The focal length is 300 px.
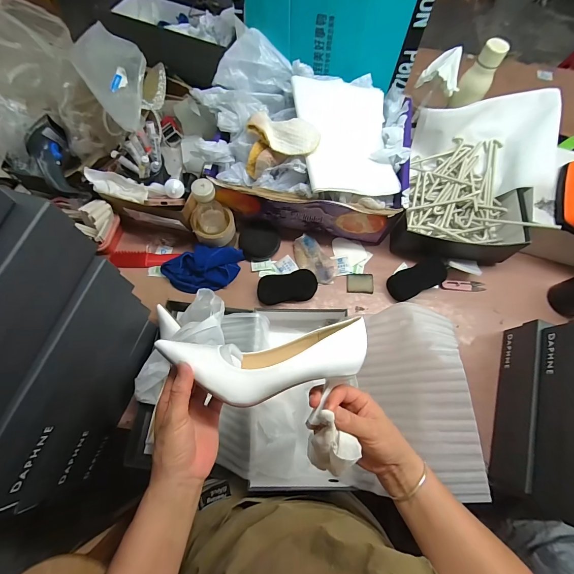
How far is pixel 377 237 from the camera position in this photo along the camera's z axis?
67.9 centimetres

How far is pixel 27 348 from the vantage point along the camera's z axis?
31.8 centimetres

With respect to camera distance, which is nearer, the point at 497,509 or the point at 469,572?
the point at 469,572

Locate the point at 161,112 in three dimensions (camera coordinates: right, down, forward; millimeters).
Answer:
(-313, -434, 753)

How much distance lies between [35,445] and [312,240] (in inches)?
22.35

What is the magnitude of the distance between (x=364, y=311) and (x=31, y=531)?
1.396 metres

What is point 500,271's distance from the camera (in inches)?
27.17

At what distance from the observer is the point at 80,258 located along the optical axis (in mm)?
357

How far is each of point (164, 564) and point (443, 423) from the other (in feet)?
1.148

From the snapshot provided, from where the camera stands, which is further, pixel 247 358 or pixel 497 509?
pixel 497 509

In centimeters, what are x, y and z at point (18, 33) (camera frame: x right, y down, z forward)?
(-43.1, -40.5, 48.4)

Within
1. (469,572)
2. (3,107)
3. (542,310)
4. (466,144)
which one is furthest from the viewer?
(466,144)

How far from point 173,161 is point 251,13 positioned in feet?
1.095

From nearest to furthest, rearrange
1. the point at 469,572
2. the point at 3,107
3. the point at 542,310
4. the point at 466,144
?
the point at 469,572 → the point at 3,107 → the point at 542,310 → the point at 466,144

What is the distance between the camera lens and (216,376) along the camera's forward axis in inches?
12.64

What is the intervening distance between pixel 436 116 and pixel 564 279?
477 millimetres

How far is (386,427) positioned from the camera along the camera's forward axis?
1.127 feet

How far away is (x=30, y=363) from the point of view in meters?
0.325

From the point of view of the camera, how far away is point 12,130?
0.579 m

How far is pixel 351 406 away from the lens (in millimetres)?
368

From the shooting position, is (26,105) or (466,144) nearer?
(26,105)

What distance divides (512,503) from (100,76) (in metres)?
1.168

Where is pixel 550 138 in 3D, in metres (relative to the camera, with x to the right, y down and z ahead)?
(0.578, -0.324, 0.662)
